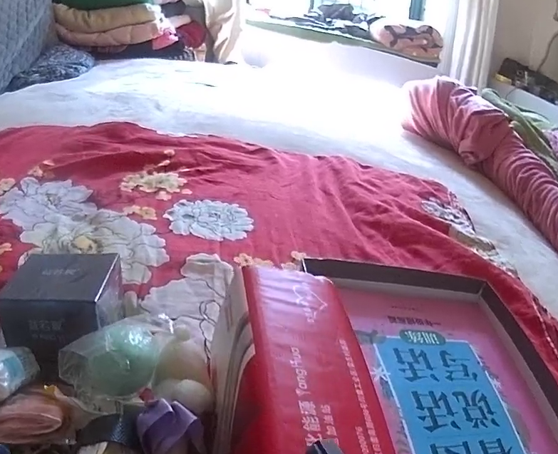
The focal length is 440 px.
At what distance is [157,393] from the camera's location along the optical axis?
0.226 m

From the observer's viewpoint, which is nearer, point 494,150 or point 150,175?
point 150,175

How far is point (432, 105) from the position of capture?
114.9 cm

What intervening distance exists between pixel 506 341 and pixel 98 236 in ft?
1.461

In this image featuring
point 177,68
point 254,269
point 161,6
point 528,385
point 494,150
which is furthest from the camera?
point 161,6

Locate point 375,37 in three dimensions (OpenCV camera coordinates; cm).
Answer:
(76.1, -137.8, 294.3)

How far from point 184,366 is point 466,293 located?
342 millimetres

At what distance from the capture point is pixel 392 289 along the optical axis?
1.426 feet

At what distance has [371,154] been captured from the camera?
917 millimetres

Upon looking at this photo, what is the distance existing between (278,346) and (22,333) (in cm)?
17.4

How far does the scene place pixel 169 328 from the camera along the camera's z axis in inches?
10.13

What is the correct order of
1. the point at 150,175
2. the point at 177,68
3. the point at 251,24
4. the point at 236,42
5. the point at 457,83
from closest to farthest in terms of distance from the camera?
the point at 150,175, the point at 457,83, the point at 177,68, the point at 236,42, the point at 251,24

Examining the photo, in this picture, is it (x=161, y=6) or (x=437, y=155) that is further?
(x=161, y=6)

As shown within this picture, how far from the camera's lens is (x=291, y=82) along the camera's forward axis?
1618 mm

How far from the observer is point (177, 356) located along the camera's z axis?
0.798 ft

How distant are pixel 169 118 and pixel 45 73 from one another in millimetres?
688

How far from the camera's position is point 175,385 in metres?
0.227

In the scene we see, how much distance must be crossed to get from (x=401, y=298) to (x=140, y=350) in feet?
0.960

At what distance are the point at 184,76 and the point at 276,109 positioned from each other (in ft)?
1.594

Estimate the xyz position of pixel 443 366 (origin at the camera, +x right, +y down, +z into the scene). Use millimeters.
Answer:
(151, 112, 357)

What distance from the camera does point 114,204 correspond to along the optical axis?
1.709ft

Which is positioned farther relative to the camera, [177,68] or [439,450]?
[177,68]

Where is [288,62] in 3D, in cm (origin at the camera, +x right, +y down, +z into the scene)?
(11.6, -112.6, 288.2)
